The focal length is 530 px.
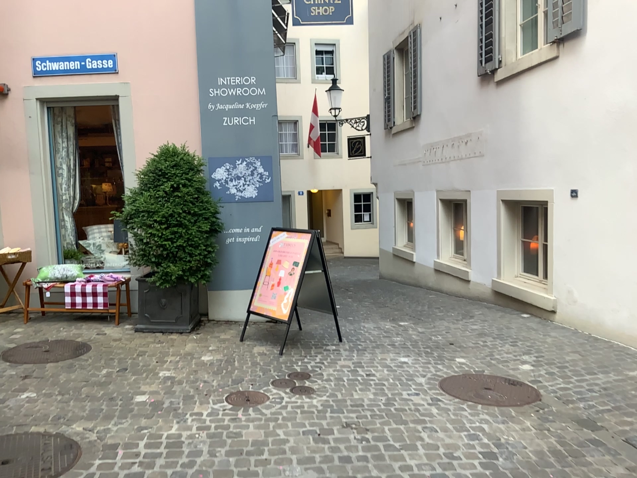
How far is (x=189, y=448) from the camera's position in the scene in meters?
2.86

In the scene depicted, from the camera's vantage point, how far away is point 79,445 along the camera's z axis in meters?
2.87

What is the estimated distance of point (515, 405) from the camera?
3.60 m

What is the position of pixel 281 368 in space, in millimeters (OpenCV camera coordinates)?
(-258, 1040, 4281)

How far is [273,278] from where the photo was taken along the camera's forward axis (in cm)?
498

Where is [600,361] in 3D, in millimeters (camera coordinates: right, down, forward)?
(2369, 1006, 4395)

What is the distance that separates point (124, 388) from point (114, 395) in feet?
0.46

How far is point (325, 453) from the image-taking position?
9.32ft

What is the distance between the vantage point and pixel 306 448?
2.90 m

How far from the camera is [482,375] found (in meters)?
4.21

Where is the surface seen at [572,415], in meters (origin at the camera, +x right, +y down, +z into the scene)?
(1.66, 1.13, 3.41)

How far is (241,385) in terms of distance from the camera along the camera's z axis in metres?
3.87

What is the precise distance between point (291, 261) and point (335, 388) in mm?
1379

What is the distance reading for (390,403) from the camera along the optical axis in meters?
3.59
